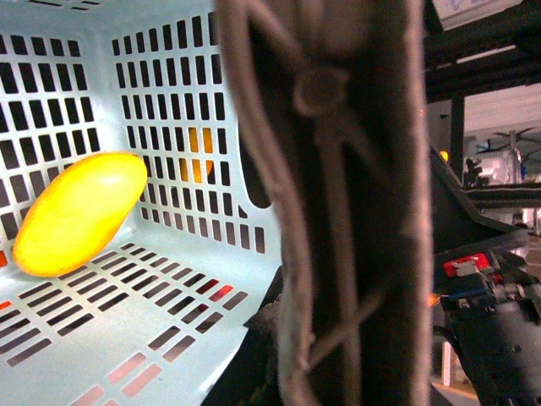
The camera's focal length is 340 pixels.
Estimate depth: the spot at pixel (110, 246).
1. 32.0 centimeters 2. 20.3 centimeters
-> 1.
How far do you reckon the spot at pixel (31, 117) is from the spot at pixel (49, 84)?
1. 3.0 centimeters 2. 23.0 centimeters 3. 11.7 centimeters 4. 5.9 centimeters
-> 1.
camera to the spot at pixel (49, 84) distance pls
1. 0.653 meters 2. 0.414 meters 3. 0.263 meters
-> 3.
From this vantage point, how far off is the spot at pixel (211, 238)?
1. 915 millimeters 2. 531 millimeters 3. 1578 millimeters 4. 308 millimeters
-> 4.
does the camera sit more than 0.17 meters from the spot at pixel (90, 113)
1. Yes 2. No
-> 1.
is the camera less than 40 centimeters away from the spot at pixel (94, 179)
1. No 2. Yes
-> 2.
